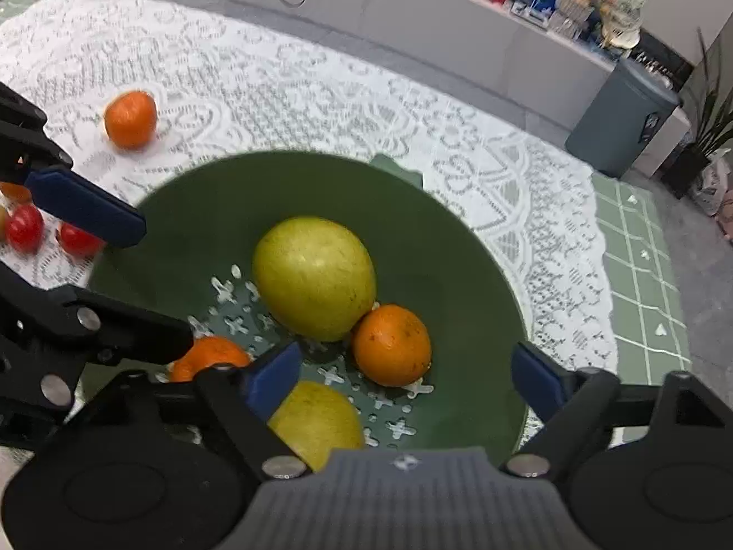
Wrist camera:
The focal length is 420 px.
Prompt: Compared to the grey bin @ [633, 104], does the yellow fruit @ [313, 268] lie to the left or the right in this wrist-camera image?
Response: left

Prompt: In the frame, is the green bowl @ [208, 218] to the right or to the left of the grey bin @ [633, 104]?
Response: left

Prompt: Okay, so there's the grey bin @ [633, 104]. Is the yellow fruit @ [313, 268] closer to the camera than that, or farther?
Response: closer

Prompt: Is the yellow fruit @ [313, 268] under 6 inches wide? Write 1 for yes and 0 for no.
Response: 1

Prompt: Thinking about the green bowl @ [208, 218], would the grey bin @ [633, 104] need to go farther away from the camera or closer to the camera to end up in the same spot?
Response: closer

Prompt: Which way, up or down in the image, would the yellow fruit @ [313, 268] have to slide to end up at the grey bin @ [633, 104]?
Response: up

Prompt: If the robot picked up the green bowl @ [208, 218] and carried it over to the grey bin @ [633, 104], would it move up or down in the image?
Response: up

